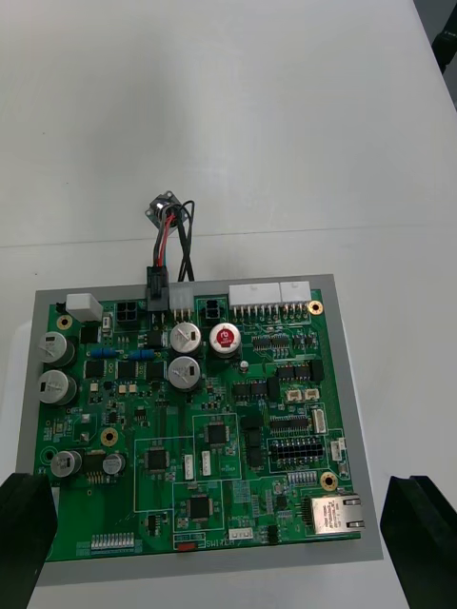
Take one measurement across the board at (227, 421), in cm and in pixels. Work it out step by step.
Physical size ≈ 17.4 cm
Endpoints: (38, 434), (340, 414)
Size in the image = √((340 - 38)² + (434 - 414)²) = 303 px
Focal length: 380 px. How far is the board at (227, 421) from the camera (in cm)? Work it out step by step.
Distance from the camera = focal length · physical size / size in the image = 380 · 17.4 / 303 = 21.8 cm
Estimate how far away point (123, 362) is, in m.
0.225
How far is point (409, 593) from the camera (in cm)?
8.7
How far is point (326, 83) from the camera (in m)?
0.518
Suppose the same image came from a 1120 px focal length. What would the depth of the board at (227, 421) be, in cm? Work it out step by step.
Distance from the camera = focal length · physical size / size in the image = 1120 · 17.4 / 303 = 64.3 cm
